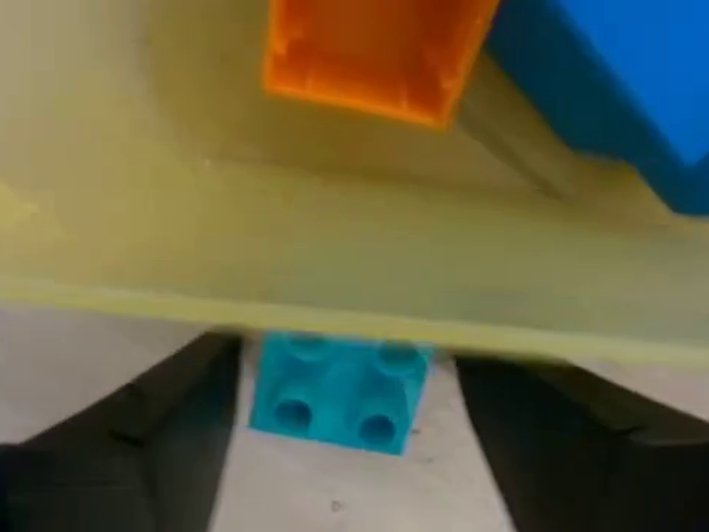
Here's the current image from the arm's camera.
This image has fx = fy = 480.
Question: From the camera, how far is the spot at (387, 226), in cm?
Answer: Estimated at 10.5cm.

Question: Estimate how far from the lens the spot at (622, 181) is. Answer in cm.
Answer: It's about 10.6cm away.

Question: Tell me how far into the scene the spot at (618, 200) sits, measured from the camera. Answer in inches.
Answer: Its depth is about 4.2in.

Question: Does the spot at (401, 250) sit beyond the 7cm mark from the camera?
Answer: Yes

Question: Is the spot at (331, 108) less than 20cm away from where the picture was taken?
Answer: Yes

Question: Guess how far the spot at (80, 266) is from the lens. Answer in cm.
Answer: 9.0cm or so.

